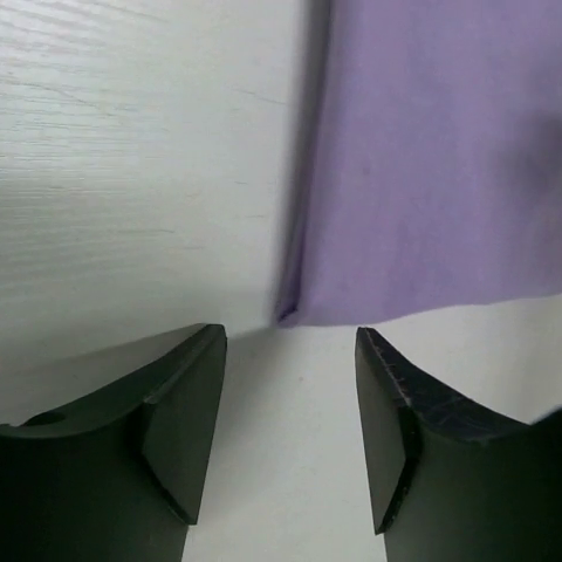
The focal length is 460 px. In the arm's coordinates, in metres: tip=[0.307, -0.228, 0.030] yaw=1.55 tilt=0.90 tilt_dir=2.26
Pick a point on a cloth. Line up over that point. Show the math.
Cloth: at (468, 111)
Going straight down, the gripper lands at: (256, 321)
Error right in the picture ≈ 0.118 m
Error up in the picture ≈ 0.069 m
Picture right, in the arm's axes = (cos(yaw), sin(yaw)) = (cos(1.55), sin(1.55)) = (0.021, 1.000)
Picture up, in the arm's axes = (-sin(yaw), cos(yaw)) = (-1.000, 0.021)
Move = error right · picture right + error up · picture up = 0.118 · (0.021, 1.000) + 0.069 · (-1.000, 0.021) = (-0.067, 0.119) m
Goal = tip + move = (0.307, -0.228) + (-0.067, 0.119) = (0.240, -0.109) m
Distance to move = √((-0.067)² + 0.119²) = 0.137 m
Lined up before moving (within 0.02 m)? 0.137 ≥ 0.02, so no
